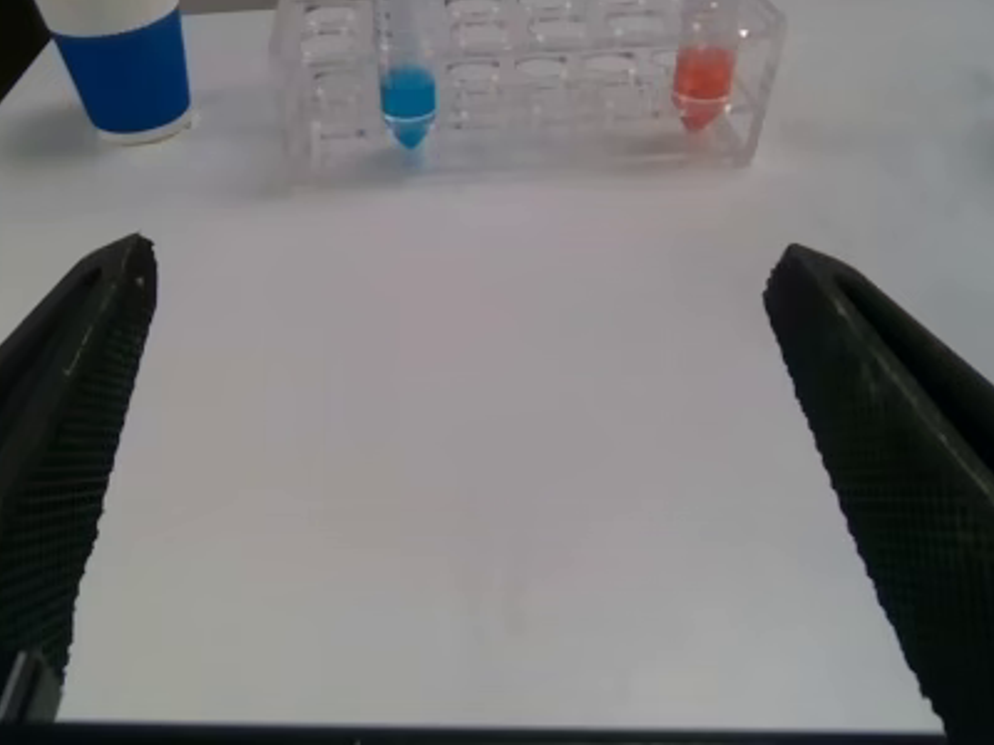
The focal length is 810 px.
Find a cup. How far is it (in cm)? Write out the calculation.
Location: (127, 100)
Edge pixels: (60, 50), (181, 37)
Apparent size = sqrt((181 - 60)^2 + (50 - 37)^2) = 122 px
Physical size: about 6.3 cm
Distance from the camera = focal length * physical size / apparent size = 810 * 6.3 / 122 = 41.8 cm
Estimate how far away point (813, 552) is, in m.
0.247
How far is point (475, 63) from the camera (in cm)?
39.2
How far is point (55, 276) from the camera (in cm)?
37.7
